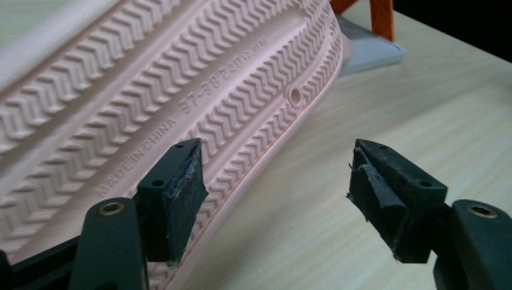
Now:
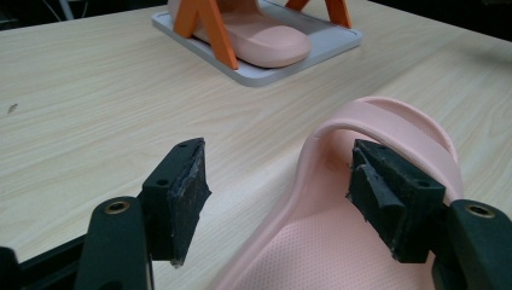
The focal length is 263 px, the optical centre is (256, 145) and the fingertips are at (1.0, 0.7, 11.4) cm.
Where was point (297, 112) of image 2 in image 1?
[330, 123]
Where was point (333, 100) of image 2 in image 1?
[370, 117]
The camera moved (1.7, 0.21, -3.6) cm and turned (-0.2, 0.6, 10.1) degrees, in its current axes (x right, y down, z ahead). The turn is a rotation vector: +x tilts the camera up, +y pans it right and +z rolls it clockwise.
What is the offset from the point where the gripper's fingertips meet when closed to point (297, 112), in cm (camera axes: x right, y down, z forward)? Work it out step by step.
Same point in image 1: (330, 123)
Lens distortion: small
Corrected for the turn = (330, 123) rotated by (0.2, -0.6, -10.1) degrees = (322, 110)
Disparity in x = 322 − 297 = 25 px
Pixels from centre = 322 − 256 = 66 px
Depth = (focal length × move right − pixels from centre × move ahead) / disparity = (263 × 1.7 − 66 × (-3.6)) / 25 = (447.1 − (-237.6)) / 25 = 684.7 / 25 = 27.4 cm
Right of the camera = (x − centre x) × depth / focal length = (297 − 256) × 27.4 / 263 = 4.3 cm
Down from the camera = (y − centre y) × depth / focal length = (112 − 145) × 27.4 / 263 = -3.4 cm
Offset = (right, down, depth) − fingertips = (4.3, -3.4, 27.4) − (1.0, 0.7, 11.4) = (3.3, -4.1, 16.0) cm
Between the fingers? no
